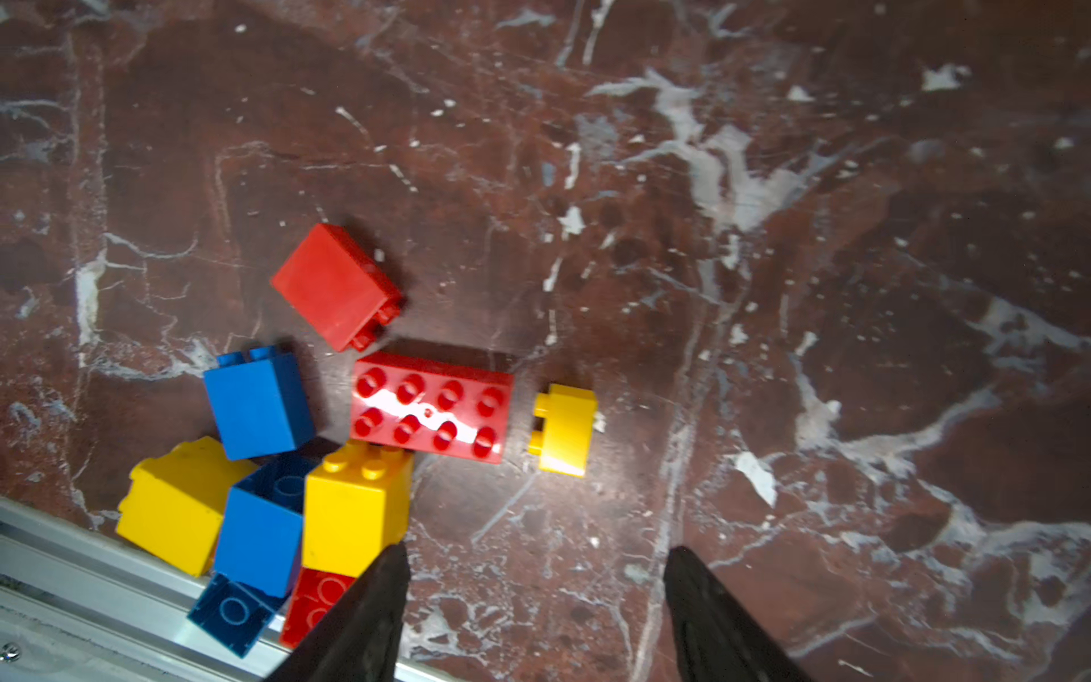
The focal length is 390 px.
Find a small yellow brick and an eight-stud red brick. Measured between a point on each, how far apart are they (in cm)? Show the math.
Small yellow brick: at (564, 429), depth: about 15.7 cm
Eight-stud red brick: at (431, 407), depth: about 15.6 cm
Gap across the image: about 5.5 cm
Depth gap = 15.7 - 15.6 = 0.1 cm
Distance = sqrt(gap across the image^2 + depth gap^2) = sqrt(5.5^2 + 0.1^2) = 5.5 cm
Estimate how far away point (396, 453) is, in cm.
16.9
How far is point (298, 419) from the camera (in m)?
0.17
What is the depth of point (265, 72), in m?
0.16
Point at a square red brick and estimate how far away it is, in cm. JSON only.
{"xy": [337, 286], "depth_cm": 15.3}
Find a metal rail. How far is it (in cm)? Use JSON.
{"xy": [88, 567], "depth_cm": 20.2}
